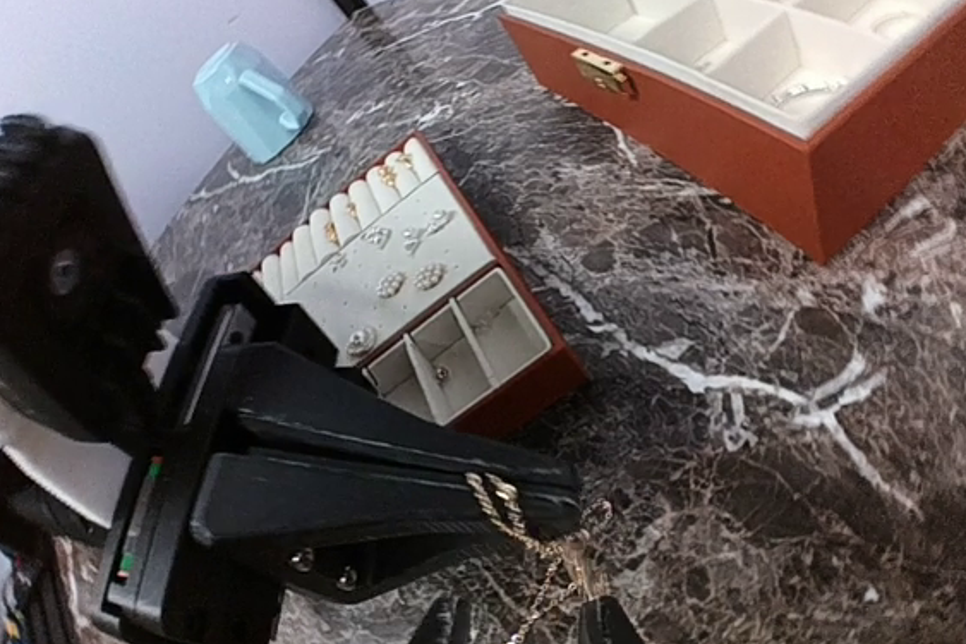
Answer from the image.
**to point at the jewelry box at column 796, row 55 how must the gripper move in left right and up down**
right: 5.1 in / up: 3.9 in

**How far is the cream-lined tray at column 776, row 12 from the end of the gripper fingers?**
around 10.3 in

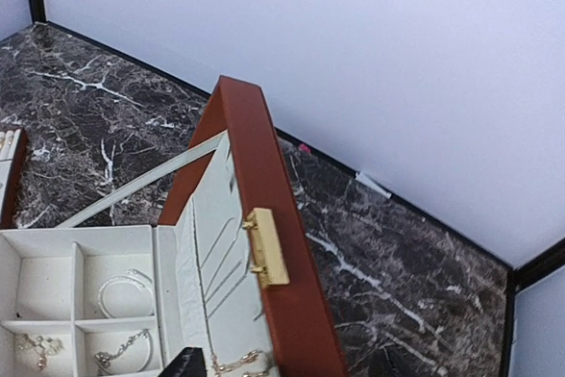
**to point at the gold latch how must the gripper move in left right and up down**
left: 0.3 in / up: 0.5 in

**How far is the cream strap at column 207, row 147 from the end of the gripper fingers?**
around 6.4 in

